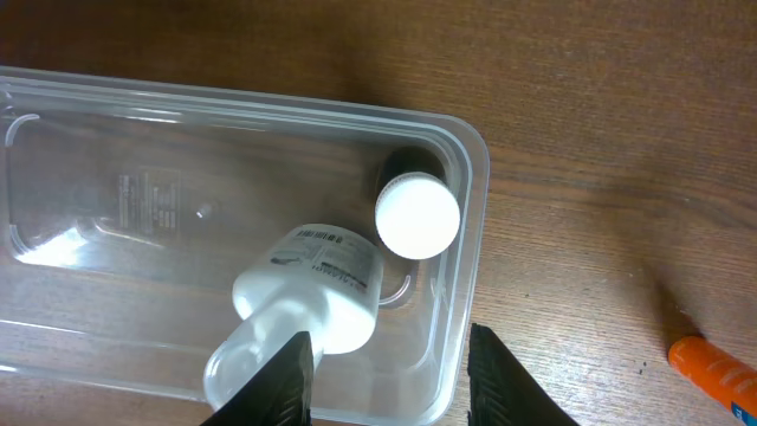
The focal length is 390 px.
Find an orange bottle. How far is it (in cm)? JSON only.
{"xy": [718, 373], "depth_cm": 21.8}
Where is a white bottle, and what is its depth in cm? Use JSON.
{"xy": [309, 289], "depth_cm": 15.3}
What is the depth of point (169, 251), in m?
0.27
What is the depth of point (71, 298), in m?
0.28
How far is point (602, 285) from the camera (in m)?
0.25
